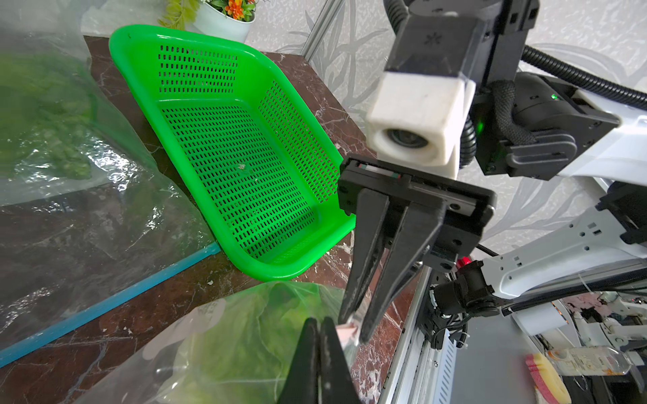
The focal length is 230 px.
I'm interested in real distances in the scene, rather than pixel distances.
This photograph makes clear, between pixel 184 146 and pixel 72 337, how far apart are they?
254 millimetres

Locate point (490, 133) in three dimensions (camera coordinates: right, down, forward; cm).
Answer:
(13.5, -5.1, 18.1)

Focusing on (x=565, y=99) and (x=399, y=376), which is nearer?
(x=565, y=99)

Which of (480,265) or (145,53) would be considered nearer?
(145,53)

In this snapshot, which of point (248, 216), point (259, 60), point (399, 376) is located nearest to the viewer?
point (248, 216)

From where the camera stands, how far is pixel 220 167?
0.378m

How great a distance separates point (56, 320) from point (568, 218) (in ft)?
3.211

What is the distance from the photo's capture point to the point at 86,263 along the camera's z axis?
236 millimetres

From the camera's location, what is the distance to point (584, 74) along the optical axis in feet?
0.520

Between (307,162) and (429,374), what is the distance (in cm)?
44.2

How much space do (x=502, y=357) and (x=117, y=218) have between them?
2.824ft

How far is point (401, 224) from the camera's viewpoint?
0.444 feet

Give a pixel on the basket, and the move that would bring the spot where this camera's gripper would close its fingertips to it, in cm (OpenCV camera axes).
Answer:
[227,167], offset (-16.1, -10.4, 29.1)

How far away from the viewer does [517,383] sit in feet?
1.878

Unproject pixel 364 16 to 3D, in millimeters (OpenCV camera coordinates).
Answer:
(131, -526, 689)

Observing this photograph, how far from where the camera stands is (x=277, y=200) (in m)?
0.415

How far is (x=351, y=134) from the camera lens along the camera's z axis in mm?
709

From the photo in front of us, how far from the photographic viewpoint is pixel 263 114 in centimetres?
48.3
